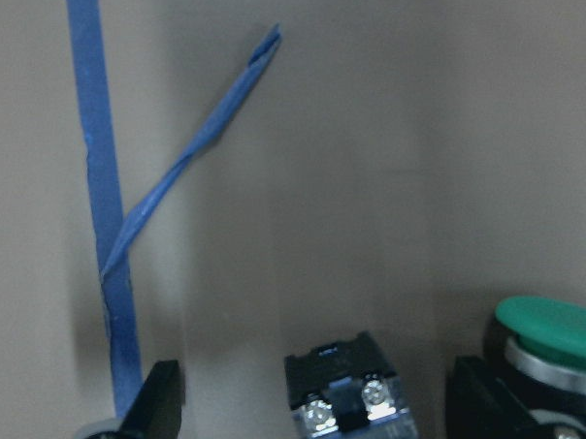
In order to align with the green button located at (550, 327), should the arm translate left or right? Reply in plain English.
To bring the tool in line with the green button located at (550, 327), nudge it right.
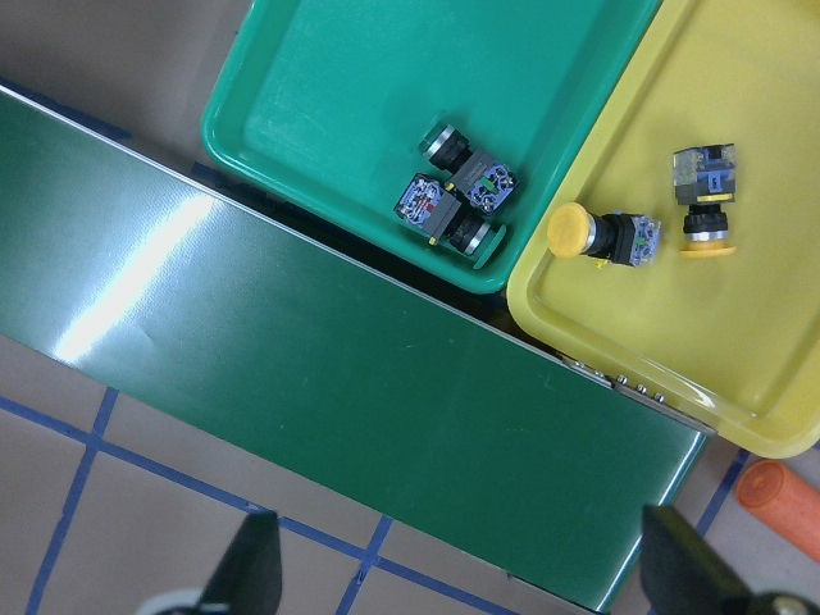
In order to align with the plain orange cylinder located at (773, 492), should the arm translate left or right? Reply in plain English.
To bring the tool in line with the plain orange cylinder located at (773, 492), nudge it right.
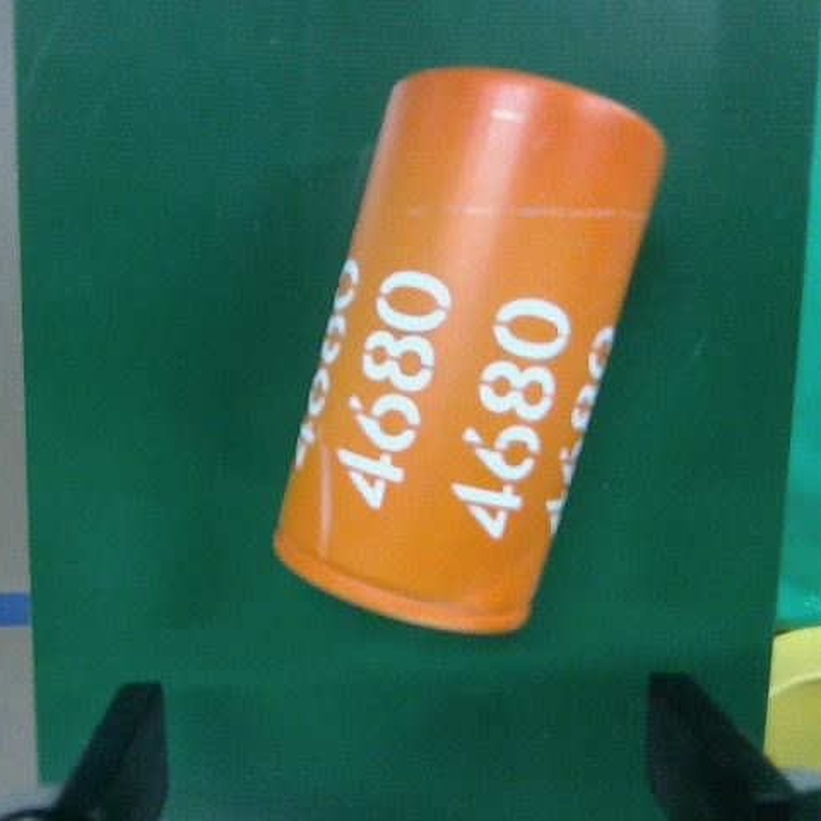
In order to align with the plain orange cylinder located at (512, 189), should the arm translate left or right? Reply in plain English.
To bring the tool in line with the plain orange cylinder located at (512, 189), nudge it right.
